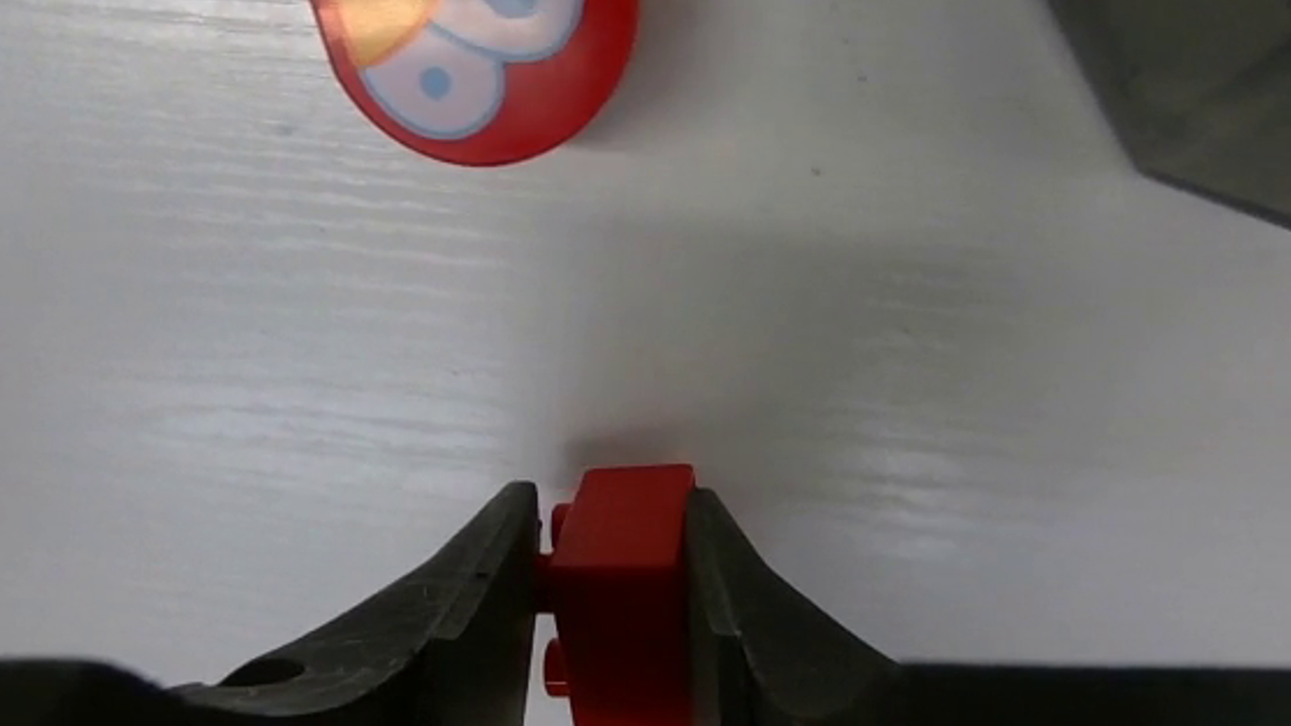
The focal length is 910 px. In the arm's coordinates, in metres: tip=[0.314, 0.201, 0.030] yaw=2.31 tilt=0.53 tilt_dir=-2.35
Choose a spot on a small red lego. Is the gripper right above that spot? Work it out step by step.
Small red lego: at (631, 608)
Where the gripper would land: (610, 509)
Offset right in the image ≈ 0.004 m
Offset up in the image ≈ -0.003 m
Image right, in the arm's axes = (cos(yaw), sin(yaw)) = (cos(2.31), sin(2.31)) = (-0.674, 0.739)
Image up, in the arm's axes = (-sin(yaw), cos(yaw)) = (-0.739, -0.674)
Move = offset right * image right + offset up * image up = 0.004 * (-0.674, 0.739) + (-0.003) * (-0.739, -0.674) = (0.000, 0.005) m
Goal = tip + move = (0.314, 0.201) + (0.000, 0.005) = (0.314, 0.206) m
Length of the move = sqrt(0.000^2 + 0.005^2) = 0.005 m
Lined up (within 0.02 m)? 0.005 < 0.02, so yes
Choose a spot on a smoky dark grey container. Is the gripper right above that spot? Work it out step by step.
Smoky dark grey container: at (1206, 5)
Where the gripper would land: (610, 509)
Offset right in the image ≈ 0.065 m
Offset up in the image ≈ 0.075 m
Image right, in the arm's axes = (cos(yaw), sin(yaw)) = (cos(2.31), sin(2.31)) = (-0.674, 0.739)
Image up, in the arm's axes = (-sin(yaw), cos(yaw)) = (-0.739, -0.674)
Move = offset right * image right + offset up * image up = 0.065 * (-0.674, 0.739) + 0.075 * (-0.739, -0.674) = (-0.099, -0.003) m
Goal = tip + move = (0.314, 0.201) + (-0.099, -0.003) = (0.215, 0.198) m
Length of the move = sqrt((-0.099)^2 + (-0.003)^2) = 0.099 m
Lined up (within 0.02 m)? 0.099 >= 0.02, so no
